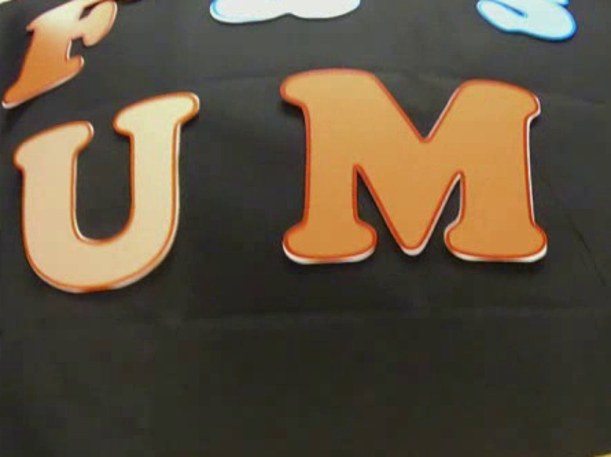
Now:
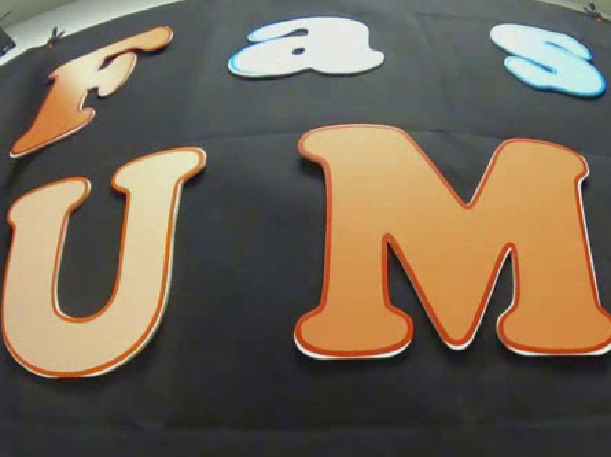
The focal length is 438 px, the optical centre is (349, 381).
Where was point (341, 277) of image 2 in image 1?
[319, 200]
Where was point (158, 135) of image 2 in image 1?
[148, 81]
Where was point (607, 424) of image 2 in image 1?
[539, 322]
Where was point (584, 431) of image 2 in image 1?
[518, 326]
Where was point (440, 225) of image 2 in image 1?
[401, 156]
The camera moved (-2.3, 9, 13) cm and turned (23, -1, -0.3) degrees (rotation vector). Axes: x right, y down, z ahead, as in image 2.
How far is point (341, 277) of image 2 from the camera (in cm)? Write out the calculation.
In image 1: (319, 200)
Lens distortion: too large to triangulate
Depth by eye ≈ 47.9 cm
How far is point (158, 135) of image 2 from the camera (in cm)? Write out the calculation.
In image 1: (148, 81)
Lens distortion: too large to triangulate
Depth by eye ≈ 48.8 cm
